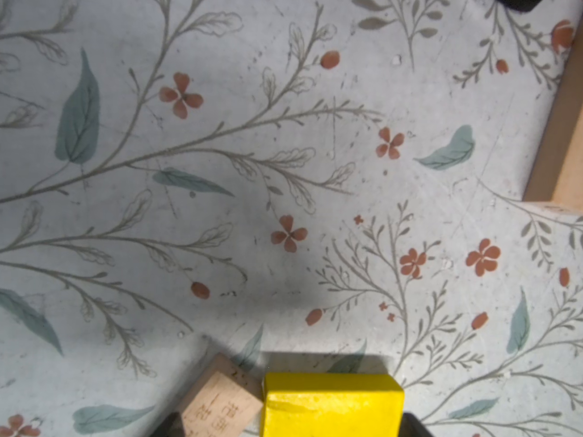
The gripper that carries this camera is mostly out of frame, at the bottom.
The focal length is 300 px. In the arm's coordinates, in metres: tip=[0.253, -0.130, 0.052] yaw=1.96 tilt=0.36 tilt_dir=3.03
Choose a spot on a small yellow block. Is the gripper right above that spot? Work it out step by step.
Small yellow block: at (330, 416)
Going straight down, the gripper lands at: (276, 378)
Error right in the picture ≈ 0.021 m
Error up in the picture ≈ -0.015 m
Picture right, in the arm's axes = (cos(yaw), sin(yaw)) = (cos(1.96), sin(1.96)) = (-0.379, 0.925)
Picture up, in the arm's axes = (-sin(yaw), cos(yaw)) = (-0.925, -0.379)
Move = error right × picture right + error up × picture up = 0.021 × (-0.379, 0.925) + (-0.015) × (-0.925, -0.379) = (0.006, 0.025) m
Target = tip + move = (0.253, -0.130) + (0.006, 0.025) = (0.259, -0.105) m
Length of the move = √(0.006² + 0.025²) = 0.026 m
Lined up (within 0.02 m)? 0.026 ≥ 0.02, so no
